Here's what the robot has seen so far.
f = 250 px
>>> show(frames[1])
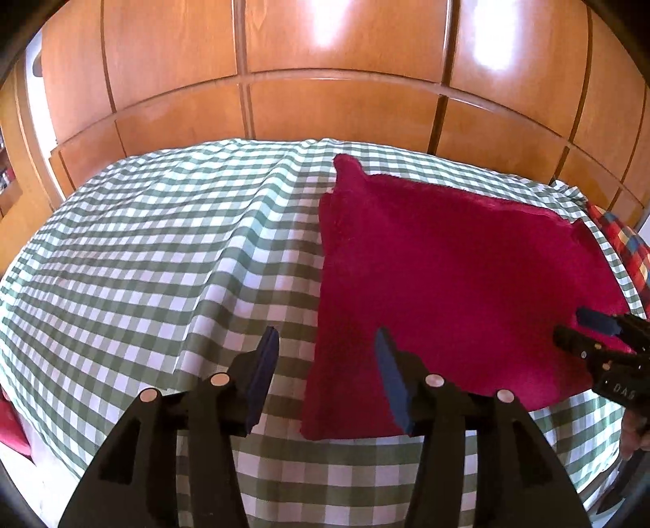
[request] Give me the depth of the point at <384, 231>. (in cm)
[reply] Roughly 21.5 centimeters
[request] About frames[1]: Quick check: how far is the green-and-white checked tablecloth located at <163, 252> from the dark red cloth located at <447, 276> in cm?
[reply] Roughly 28.1 centimeters
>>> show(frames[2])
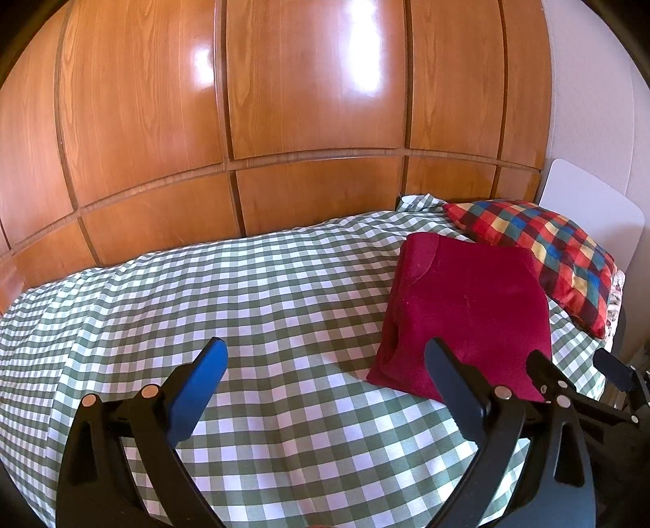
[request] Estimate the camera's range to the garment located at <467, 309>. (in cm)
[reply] Roughly 21.5 centimeters
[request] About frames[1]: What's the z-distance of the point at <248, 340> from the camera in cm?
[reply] Roughly 17.1 centimeters
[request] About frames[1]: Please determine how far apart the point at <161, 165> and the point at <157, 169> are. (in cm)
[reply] Roughly 1.5 centimeters
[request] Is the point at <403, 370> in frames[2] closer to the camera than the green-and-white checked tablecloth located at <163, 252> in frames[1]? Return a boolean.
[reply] True
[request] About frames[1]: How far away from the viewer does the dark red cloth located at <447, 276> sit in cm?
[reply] Roughly 18.0 centimeters
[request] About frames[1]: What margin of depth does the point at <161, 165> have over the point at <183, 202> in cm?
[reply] Roughly 7.3 centimeters
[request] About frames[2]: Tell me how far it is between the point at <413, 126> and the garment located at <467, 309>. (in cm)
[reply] Roughly 45.0 centimeters
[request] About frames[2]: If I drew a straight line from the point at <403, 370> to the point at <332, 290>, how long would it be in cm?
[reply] Roughly 16.8 centimeters
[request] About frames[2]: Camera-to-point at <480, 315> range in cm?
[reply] Roughly 20.7 centimeters
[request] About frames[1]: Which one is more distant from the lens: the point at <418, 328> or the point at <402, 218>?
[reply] The point at <402, 218>
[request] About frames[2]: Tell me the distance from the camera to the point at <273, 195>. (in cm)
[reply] Roughly 48.4 centimeters
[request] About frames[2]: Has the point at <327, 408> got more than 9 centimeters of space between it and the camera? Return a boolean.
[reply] True
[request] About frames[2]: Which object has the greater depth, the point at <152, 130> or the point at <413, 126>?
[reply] The point at <413, 126>
